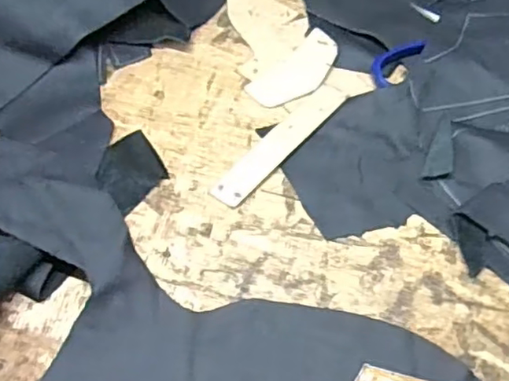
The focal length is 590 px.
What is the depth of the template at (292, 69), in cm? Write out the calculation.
Opposite edges: (258, 104), (334, 41)
True size ≈ 8.0 cm
Apparent size = √((334 - 258)² + (104 - 41)²) = 99 px
Distance from the camera = focal length × true size / apparent size = 590 × 8.0 / 99 = 47.7 cm
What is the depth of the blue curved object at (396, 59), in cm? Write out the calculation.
Opposite edges: (376, 87), (421, 42)
True size ≈ 5.2 cm
Apparent size = √((421 - 376)² + (87 - 42)²) = 64 px
Distance from the camera = focal length × true size / apparent size = 590 × 5.2 / 64 = 47.9 cm
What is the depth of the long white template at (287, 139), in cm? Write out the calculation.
Opposite edges: (221, 202), (336, 88)
True size ≈ 12.5 cm
Apparent size = √((336 - 221)² + (202 - 88)²) = 162 px
Distance from the camera = focal length × true size / apparent size = 590 × 12.5 / 162 = 45.5 cm
